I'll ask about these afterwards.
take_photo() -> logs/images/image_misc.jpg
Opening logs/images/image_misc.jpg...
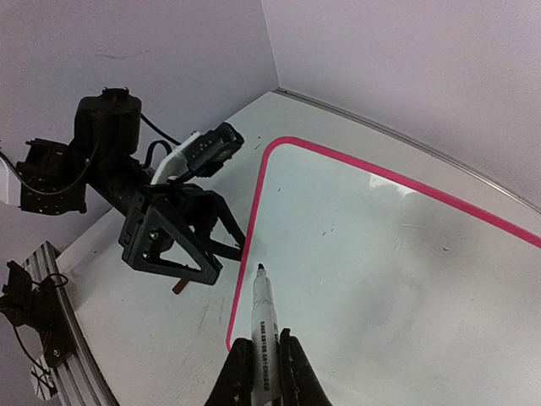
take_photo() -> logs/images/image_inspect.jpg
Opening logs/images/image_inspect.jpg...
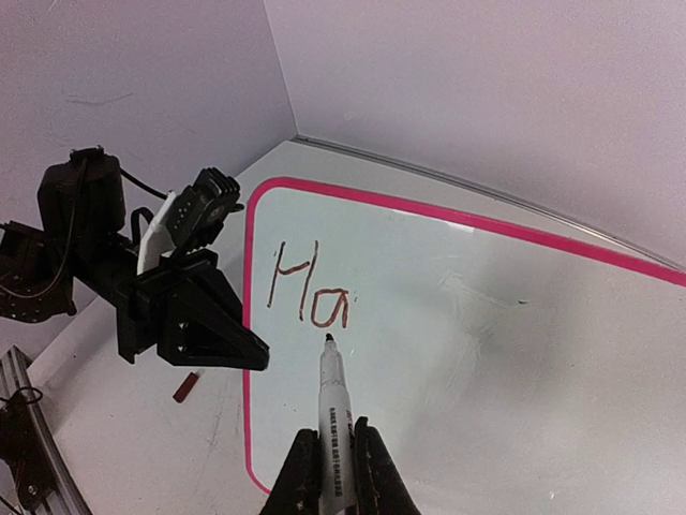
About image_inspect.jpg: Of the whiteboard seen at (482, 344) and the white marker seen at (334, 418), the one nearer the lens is the white marker.
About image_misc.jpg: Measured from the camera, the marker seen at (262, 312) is 10.4 centimeters away.
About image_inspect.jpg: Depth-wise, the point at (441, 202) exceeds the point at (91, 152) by 32.7 centimeters.
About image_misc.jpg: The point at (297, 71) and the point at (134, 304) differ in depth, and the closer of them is the point at (134, 304).
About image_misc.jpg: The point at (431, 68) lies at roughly 43.9 centimeters from the camera.
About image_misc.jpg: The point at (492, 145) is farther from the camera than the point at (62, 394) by 9.2 centimeters.
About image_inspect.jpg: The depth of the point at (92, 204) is 23.4 centimeters.
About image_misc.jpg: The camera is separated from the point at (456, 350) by 17.0 centimeters.
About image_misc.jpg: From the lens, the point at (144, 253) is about 23.7 centimeters away.
